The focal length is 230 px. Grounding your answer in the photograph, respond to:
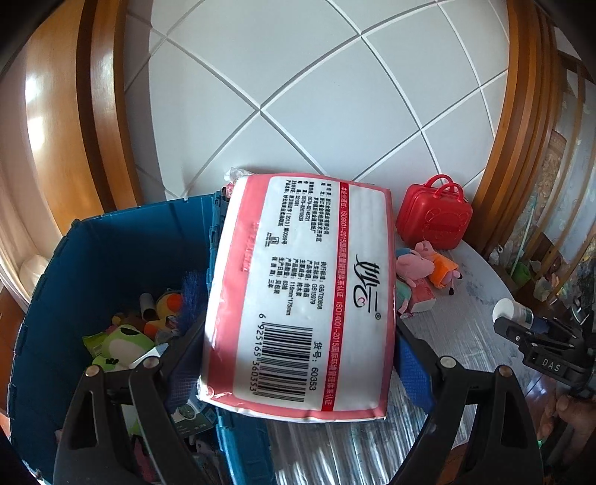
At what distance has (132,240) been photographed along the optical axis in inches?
17.67

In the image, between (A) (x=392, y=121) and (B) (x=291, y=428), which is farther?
(A) (x=392, y=121)

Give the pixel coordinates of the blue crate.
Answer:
(48, 298)

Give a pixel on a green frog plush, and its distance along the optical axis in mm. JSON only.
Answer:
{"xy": [123, 345], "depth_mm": 281}

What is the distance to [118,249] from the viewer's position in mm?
448

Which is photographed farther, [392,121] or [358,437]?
[392,121]

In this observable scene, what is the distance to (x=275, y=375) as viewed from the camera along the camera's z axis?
81 millimetres

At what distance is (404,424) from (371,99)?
3.086ft

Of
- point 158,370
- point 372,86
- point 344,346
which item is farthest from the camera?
point 372,86

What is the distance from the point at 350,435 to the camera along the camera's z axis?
0.363 m

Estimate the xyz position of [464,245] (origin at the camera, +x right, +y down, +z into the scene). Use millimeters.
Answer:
(817, -35, 902)

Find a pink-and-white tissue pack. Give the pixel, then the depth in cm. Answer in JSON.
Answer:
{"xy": [301, 291], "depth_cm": 9.3}

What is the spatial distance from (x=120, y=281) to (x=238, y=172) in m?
0.479

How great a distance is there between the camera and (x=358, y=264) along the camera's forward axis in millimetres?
98

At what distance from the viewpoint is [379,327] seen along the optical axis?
89mm

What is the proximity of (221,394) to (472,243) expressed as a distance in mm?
1404

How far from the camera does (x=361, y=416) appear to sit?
2.90 inches

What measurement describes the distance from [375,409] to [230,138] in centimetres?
76.1

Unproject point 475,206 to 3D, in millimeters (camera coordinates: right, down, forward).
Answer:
(906, -237, 890)

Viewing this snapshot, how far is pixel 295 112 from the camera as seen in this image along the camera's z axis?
0.628 meters
